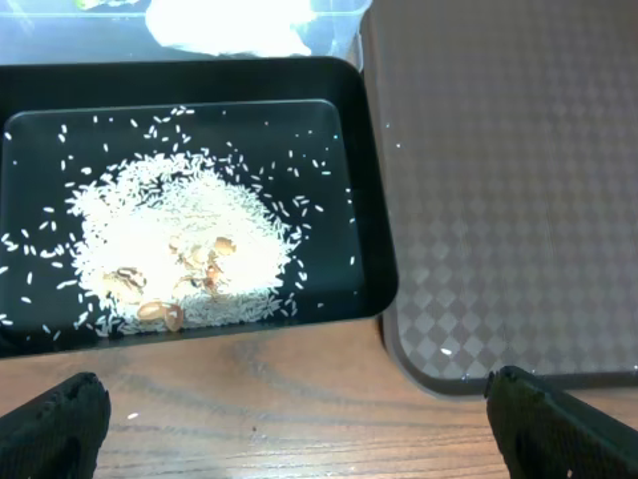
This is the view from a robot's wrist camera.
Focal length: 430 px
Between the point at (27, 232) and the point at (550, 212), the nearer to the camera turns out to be the point at (27, 232).
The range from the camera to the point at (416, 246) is 328 mm.
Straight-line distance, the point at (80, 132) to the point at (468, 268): 304 mm.
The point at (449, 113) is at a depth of 363 mm.
